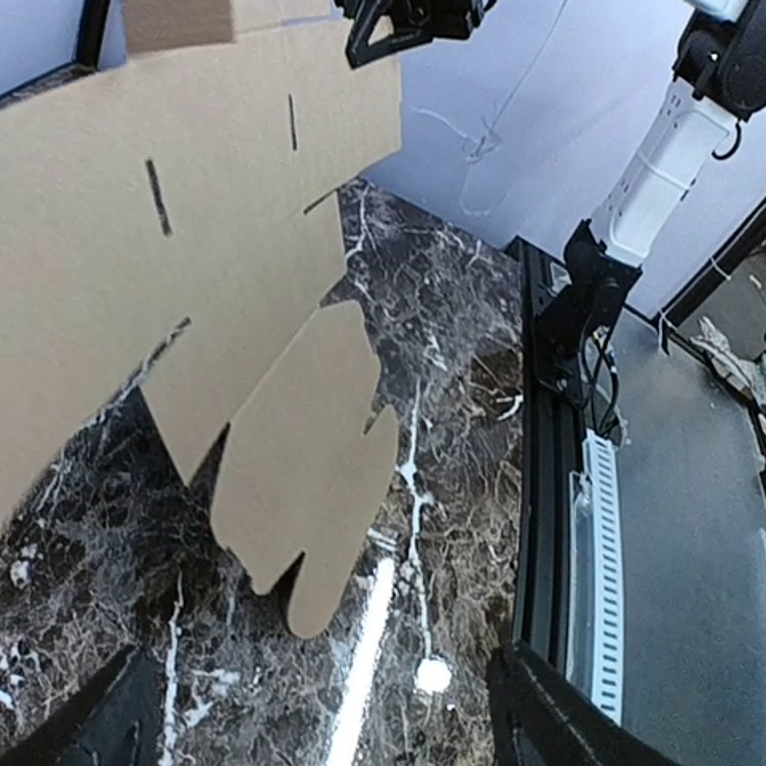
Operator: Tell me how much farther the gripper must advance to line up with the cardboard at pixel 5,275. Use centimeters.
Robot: 7.3
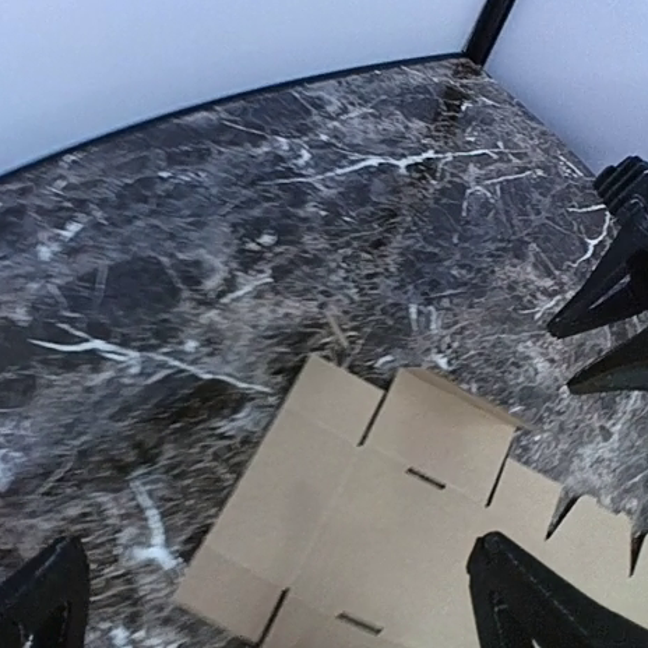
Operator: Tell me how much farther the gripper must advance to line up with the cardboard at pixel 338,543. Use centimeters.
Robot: 12.9
